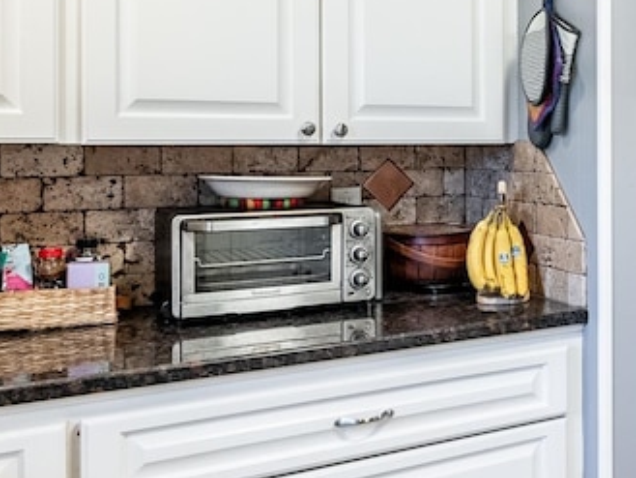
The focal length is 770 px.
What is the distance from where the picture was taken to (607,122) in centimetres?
180

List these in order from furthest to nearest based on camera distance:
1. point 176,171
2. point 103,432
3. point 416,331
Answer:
point 176,171
point 416,331
point 103,432

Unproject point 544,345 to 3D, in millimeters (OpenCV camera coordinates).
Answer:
(529, 247, 1837)

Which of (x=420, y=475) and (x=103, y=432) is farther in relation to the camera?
(x=420, y=475)

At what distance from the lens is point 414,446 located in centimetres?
170

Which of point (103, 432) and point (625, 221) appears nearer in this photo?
point (103, 432)

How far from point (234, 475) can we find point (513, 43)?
4.31ft

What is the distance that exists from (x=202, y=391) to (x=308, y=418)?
24cm

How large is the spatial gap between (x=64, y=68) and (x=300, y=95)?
21.2 inches

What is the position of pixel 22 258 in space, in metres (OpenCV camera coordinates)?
(-0.67, 0.04, 1.73)

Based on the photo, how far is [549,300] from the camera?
198 cm

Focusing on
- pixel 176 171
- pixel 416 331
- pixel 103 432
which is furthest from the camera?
pixel 176 171

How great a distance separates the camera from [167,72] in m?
1.65

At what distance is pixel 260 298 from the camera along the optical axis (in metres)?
1.79

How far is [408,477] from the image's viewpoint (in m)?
1.69

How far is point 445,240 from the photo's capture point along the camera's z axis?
210cm

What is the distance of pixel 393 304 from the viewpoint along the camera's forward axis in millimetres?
1959

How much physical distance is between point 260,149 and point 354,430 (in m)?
0.84

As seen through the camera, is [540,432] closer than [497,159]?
Yes

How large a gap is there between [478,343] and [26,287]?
102 cm

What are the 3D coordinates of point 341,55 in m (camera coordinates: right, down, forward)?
(0.06, -0.44, 1.84)

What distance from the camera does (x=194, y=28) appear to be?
166cm

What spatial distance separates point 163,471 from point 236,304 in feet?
1.45
